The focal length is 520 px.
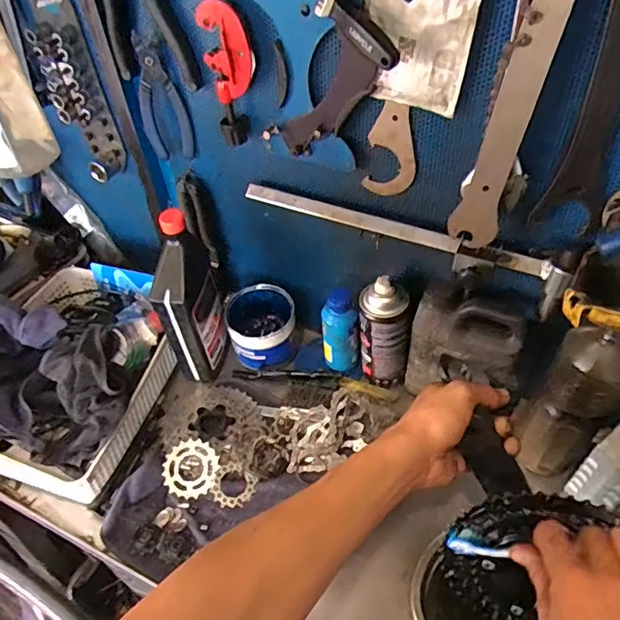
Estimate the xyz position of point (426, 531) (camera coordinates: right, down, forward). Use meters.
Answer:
(0.139, 0.266, 0.622)

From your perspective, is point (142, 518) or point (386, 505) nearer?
point (386, 505)

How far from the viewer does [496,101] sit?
0.451 metres

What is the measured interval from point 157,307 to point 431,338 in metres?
0.344

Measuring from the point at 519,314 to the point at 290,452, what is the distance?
0.337 metres

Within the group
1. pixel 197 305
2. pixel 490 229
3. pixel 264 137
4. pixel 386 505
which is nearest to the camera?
pixel 386 505

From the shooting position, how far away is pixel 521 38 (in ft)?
1.355

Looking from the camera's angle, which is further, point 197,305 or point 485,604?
point 197,305

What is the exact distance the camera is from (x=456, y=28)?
17.46 inches

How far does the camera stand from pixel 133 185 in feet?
2.662

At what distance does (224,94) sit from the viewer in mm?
578

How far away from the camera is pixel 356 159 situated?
1.898 feet

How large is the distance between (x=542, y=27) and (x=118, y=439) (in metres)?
0.637

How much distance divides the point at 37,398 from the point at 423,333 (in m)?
0.520

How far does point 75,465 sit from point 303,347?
0.348 metres

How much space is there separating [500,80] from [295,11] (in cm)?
20.5

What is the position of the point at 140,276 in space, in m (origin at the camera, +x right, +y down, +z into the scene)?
(-0.277, -0.055, 0.847)

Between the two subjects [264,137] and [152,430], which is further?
[152,430]

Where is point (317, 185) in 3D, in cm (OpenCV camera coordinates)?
(0.9, -15.0, 62.5)

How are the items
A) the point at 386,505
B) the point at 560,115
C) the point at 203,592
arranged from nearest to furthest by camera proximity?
the point at 203,592 < the point at 386,505 < the point at 560,115

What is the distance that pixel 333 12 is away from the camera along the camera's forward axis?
1.508 feet

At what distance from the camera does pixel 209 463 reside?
67.5 centimetres

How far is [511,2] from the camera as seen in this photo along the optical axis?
413mm
